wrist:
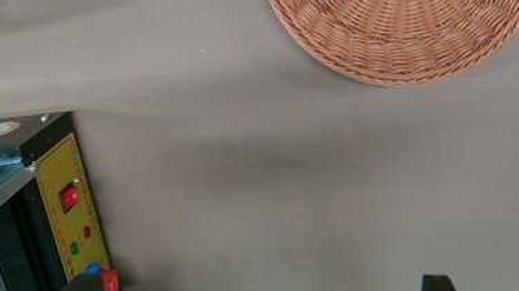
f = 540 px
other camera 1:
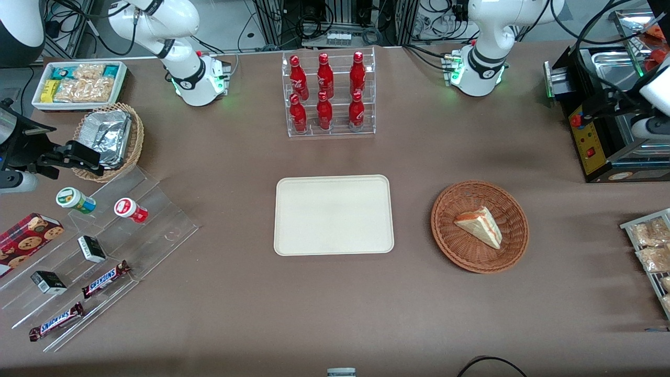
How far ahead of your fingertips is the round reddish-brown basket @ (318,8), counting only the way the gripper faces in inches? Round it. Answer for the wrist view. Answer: 17
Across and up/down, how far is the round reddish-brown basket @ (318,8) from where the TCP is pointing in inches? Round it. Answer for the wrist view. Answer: right: 1 and up: 4
